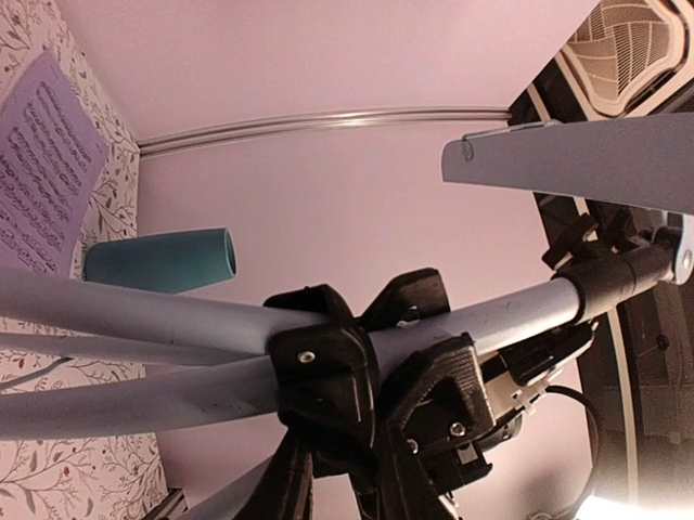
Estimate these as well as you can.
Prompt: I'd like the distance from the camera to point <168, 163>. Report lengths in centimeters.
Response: approx. 75.8 cm

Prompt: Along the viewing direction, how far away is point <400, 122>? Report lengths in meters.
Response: approx. 0.859 m

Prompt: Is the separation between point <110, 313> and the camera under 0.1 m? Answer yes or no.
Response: yes

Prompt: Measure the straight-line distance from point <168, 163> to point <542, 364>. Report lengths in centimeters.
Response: approx. 82.0 cm

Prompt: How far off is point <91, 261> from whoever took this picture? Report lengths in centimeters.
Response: approx. 43.3 cm

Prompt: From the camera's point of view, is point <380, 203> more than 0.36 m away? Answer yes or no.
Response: yes

